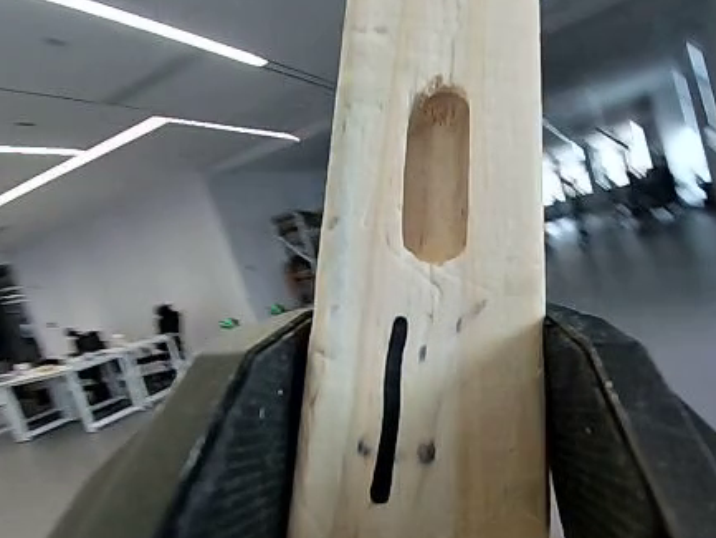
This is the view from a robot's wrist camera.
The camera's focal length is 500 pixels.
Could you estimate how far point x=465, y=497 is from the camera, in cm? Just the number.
7.4
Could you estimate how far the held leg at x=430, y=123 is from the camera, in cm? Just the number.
9.7
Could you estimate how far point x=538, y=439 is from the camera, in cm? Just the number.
7.5
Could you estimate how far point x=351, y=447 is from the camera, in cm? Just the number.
7.6
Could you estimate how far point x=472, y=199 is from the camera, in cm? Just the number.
8.7
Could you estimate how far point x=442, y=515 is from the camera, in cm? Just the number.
7.3
